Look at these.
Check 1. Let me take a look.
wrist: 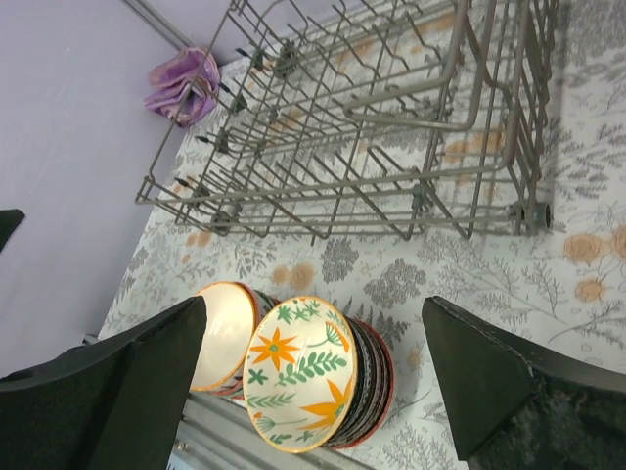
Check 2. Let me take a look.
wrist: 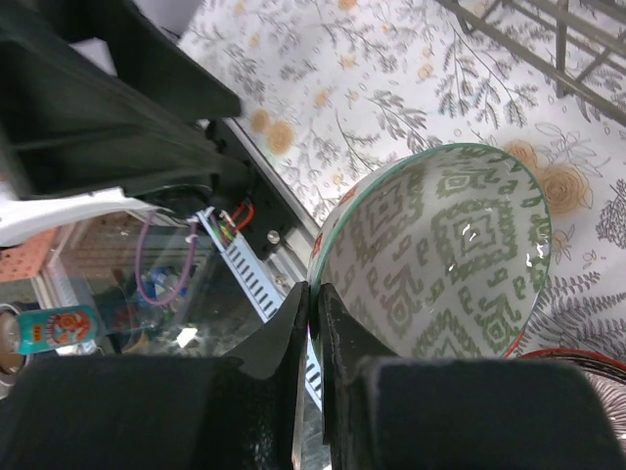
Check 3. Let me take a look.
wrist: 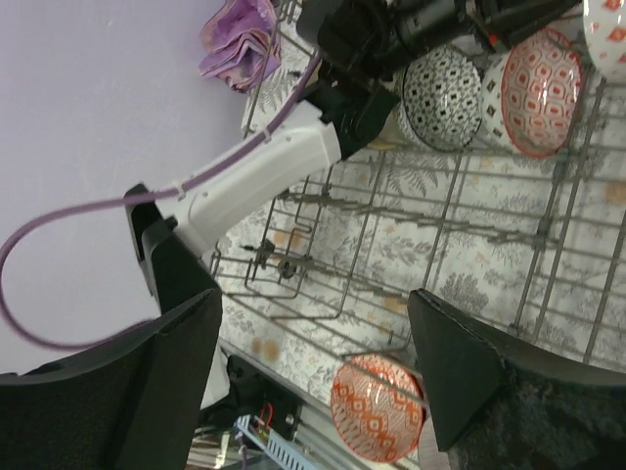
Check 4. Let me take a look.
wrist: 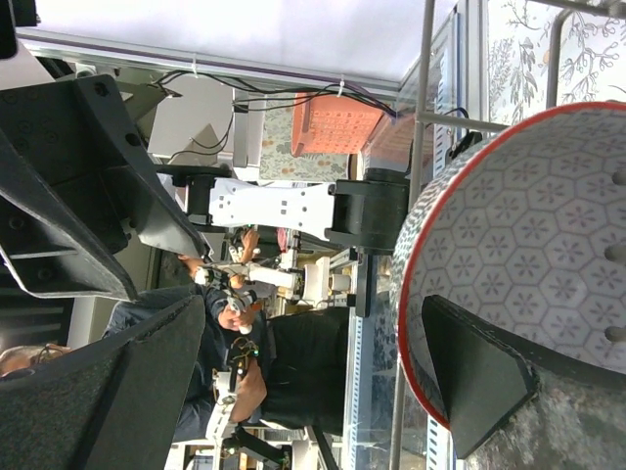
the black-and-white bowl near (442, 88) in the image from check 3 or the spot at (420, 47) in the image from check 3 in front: spot at (420, 47) in the image from check 3
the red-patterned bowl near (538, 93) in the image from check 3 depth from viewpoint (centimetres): 39
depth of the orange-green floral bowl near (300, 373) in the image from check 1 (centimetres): 37
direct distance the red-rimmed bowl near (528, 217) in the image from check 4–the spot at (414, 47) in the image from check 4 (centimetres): 57
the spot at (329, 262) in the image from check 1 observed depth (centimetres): 51
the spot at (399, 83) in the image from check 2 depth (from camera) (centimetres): 38
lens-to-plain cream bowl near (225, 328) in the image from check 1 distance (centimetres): 11
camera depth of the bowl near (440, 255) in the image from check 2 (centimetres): 18
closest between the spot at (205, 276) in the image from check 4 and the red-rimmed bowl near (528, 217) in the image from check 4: red-rimmed bowl near (528, 217) in the image from check 4
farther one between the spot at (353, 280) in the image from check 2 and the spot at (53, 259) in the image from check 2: spot at (53, 259) in the image from check 2
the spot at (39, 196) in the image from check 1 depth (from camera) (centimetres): 76
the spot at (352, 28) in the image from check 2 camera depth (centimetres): 41
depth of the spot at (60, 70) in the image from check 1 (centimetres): 78
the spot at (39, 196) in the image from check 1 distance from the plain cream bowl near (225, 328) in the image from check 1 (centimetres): 84
